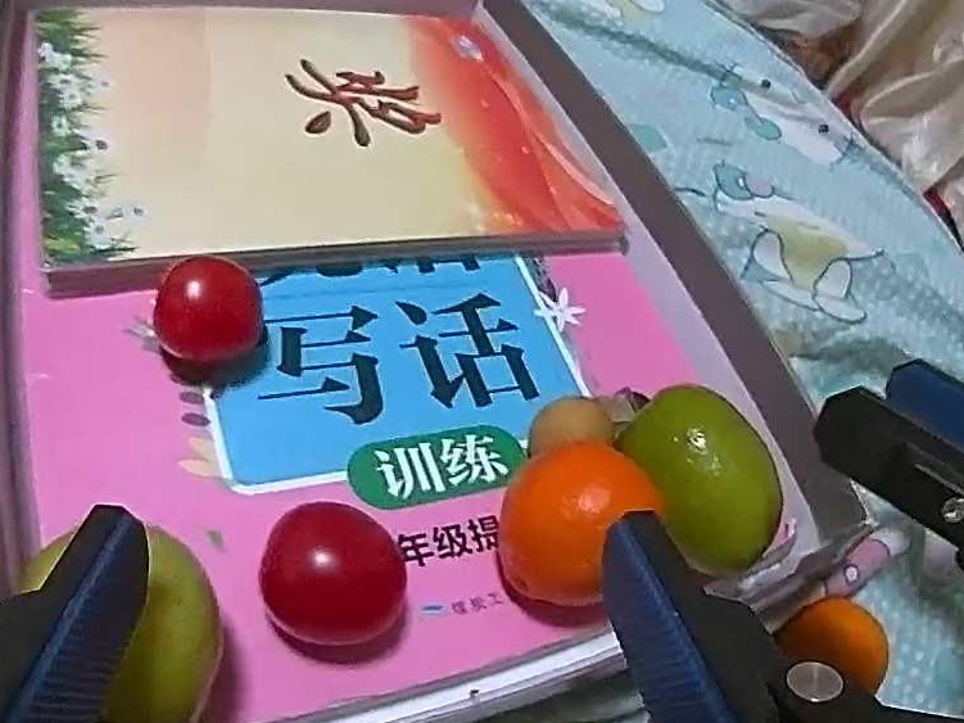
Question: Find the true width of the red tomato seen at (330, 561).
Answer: I'd put it at 3 centimeters.

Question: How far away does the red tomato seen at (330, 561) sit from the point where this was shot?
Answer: Somewhere near 16 centimeters.

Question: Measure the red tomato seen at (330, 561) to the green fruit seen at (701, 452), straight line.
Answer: 10 centimeters or so.

